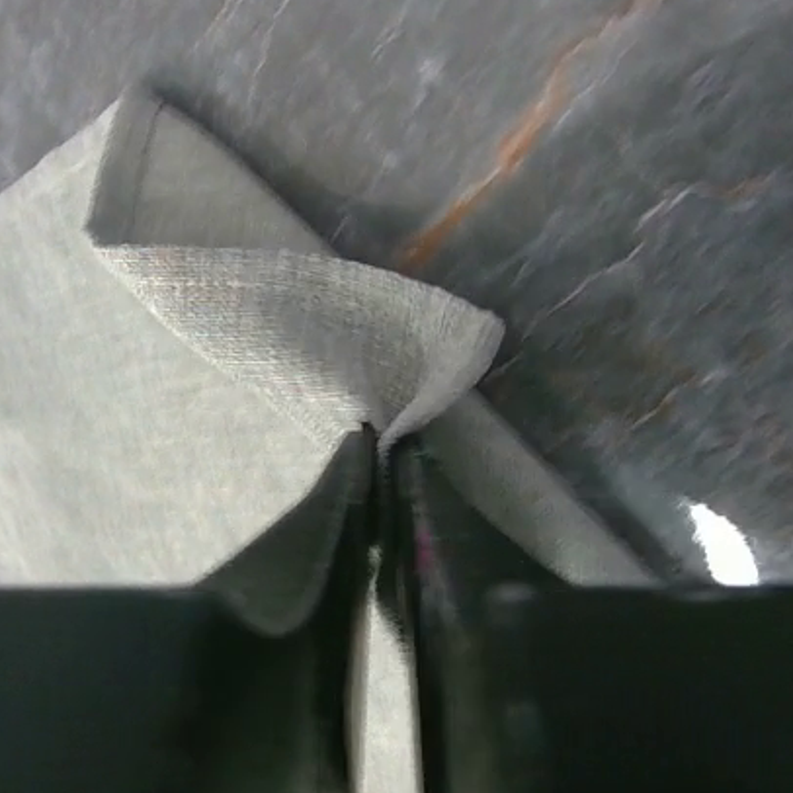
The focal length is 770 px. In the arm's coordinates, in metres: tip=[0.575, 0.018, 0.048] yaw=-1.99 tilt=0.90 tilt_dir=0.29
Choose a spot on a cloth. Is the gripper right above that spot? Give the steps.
Cloth: pixel (135, 356)
Where the gripper would land: (462, 416)
Gap right in the image ~ -0.137 m
Gap up in the image ~ -0.009 m (measured in the arm's xy plane; from this camera angle, the point appears above the landing spot)
Image right, in the arm's axes = (cos(yaw), sin(yaw)) = (cos(-1.99), sin(-1.99)) = (-0.407, -0.913)
Image up, in the arm's axes = (-sin(yaw), cos(yaw)) = (0.913, -0.407)
Move = gap right * image right + gap up * image up = -0.137 * (-0.407, -0.913) + (-0.009) * (0.913, -0.407) = (0.048, 0.129) m
New position = tip + move = (0.575, 0.018) + (0.048, 0.129) = (0.623, 0.147) m
Length of the move = sqrt(0.048**2 + 0.129**2) = 0.138 m
Lined up (within 0.02 m)? 0.138 >= 0.02, so no
